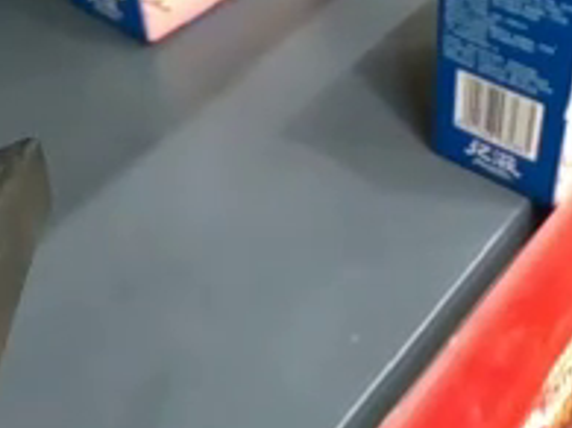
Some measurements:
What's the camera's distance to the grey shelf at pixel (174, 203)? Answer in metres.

The camera is 0.299 metres from the grey shelf at pixel (174, 203).

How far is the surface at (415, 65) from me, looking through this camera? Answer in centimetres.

Estimated at 34.2 centimetres.

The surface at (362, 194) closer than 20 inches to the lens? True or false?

true

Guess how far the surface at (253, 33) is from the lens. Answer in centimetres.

Close to 35.4 centimetres.

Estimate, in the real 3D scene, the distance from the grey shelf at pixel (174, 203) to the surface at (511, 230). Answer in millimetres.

Estimated: 105 millimetres.

